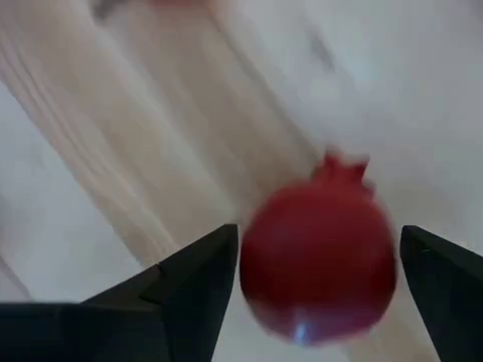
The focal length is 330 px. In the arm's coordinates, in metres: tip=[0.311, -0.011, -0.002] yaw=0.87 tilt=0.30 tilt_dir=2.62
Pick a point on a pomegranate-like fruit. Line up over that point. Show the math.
Pomegranate-like fruit: at (317, 259)
Where the gripper would land: (321, 238)
Gap right in the picture ≈ -0.003 m
Gap up in the picture ≈ 0.000 m
Picture right, in the arm's axes = (cos(yaw), sin(yaw)) = (cos(0.87), sin(0.87)) = (0.645, 0.764)
Picture up, in the arm's axes = (-sin(yaw), cos(yaw)) = (-0.764, 0.645)
Move = gap right * picture right + gap up * picture up = -0.003 * (0.645, 0.764) + 0.000 * (-0.764, 0.645) = (-0.002, -0.002) m
Target = tip + move = (0.311, -0.011) + (-0.002, -0.002) = (0.309, -0.013) m
Length of the move = sqrt((-0.002)^2 + (-0.002)^2) = 0.003 m
Lined up before the move (within 0.02 m)? 0.003 < 0.02, so yes
